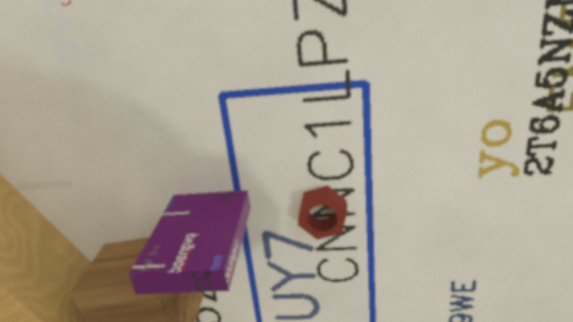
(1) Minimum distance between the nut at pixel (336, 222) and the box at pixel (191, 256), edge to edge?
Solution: 2.1cm
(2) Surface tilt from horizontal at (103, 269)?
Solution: 90 degrees
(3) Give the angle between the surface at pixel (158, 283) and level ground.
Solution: 0 degrees
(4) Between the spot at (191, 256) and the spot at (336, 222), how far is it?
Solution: 6.6cm
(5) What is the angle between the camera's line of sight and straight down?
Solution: 26 degrees
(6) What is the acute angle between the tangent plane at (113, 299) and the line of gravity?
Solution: 90 degrees
